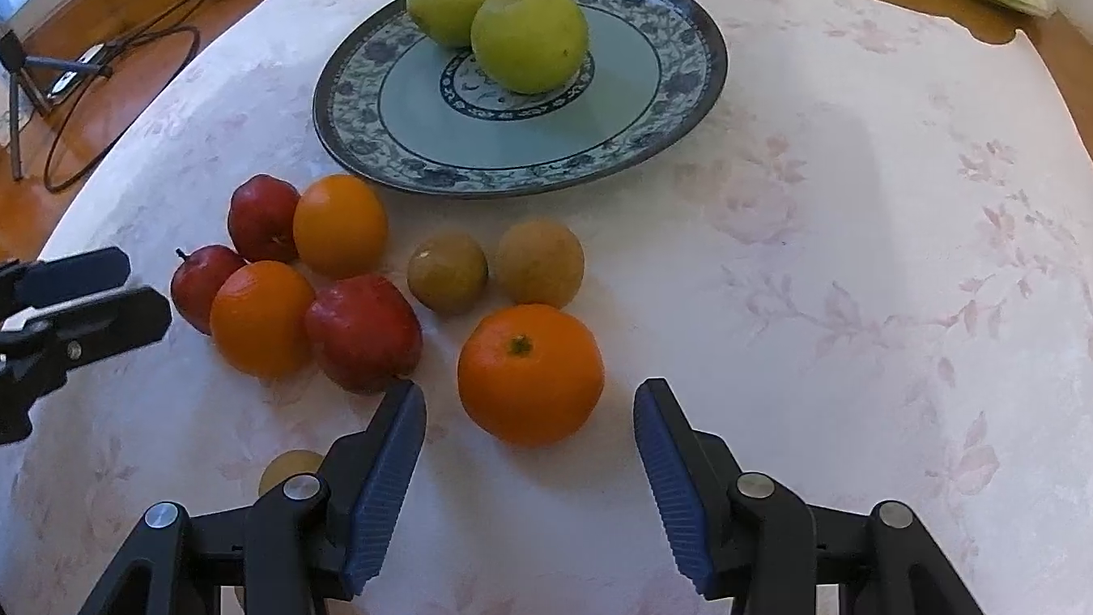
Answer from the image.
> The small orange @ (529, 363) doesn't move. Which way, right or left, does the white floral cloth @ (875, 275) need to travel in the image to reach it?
left
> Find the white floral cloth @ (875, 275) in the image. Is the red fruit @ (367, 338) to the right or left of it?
left
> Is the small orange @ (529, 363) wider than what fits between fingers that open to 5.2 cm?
no
